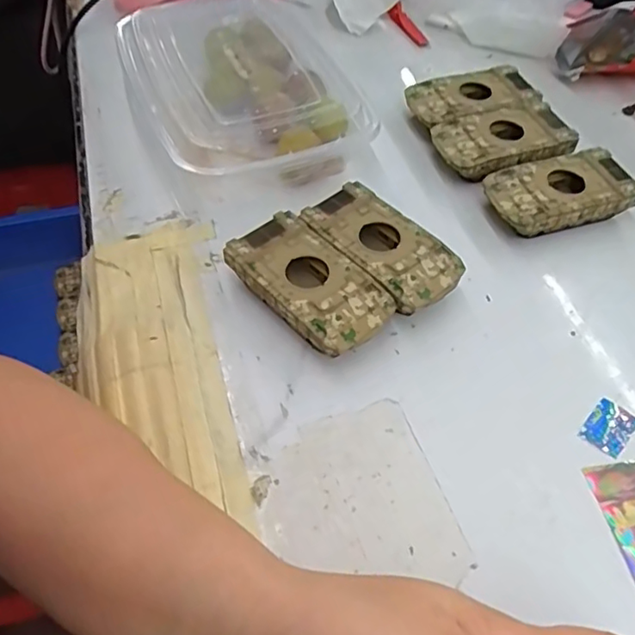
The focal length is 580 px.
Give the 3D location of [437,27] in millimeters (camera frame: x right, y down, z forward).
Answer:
(113, -271, 548)

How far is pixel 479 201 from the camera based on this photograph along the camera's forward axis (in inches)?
15.70

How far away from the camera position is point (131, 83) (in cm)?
44.5

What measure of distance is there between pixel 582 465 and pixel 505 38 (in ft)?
1.289

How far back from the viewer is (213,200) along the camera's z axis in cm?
38.9

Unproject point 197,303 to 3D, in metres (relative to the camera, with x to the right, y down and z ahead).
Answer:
(-0.070, -0.008, 0.341)

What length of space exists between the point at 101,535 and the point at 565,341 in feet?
0.858

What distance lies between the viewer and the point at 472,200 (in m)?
0.398

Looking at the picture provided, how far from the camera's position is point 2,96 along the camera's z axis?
0.839m

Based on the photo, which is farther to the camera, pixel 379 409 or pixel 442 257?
pixel 442 257

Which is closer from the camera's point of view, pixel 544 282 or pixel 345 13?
pixel 544 282

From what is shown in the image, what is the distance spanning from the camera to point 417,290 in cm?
32.5

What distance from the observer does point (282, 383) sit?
310mm

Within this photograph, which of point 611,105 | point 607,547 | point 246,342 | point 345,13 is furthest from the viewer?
point 345,13

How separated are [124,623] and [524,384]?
0.748 feet

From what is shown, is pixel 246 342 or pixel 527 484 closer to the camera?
pixel 527 484

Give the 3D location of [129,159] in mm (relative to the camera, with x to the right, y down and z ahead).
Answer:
(-129, -109, 403)

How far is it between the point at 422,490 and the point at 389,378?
0.063 m

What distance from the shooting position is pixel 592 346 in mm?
331

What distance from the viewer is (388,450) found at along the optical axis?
0.288 m

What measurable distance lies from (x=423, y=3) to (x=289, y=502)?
1.585 ft

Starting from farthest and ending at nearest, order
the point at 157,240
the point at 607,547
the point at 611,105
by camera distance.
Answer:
1. the point at 611,105
2. the point at 157,240
3. the point at 607,547

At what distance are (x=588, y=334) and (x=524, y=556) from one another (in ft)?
0.456
